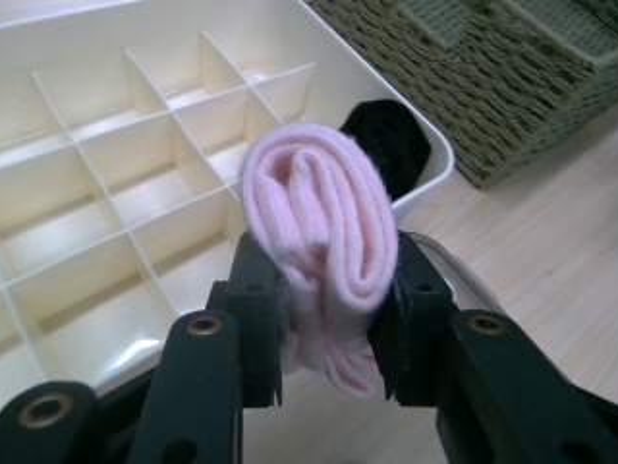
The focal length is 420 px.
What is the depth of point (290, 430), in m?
0.218
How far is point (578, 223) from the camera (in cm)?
34.1
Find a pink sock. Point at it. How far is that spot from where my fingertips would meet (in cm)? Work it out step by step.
Where the fingertips would meet: at (318, 259), depth ≈ 11.4 cm
Pink sock: at (313, 194), depth ≈ 9.2 cm
Ahead = object depth − fingertip depth = 9.2 − 11.4 = -2.2 cm
Right of the fingertips ≈ -0.3 cm
Down from the fingertips ≈ -1.6 cm
Straight-line distance = √(ahead² + right² + down²) = √((-2.2)² + (-0.3)² + (-1.6)²) = 2.7 cm
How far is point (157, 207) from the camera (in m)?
0.268
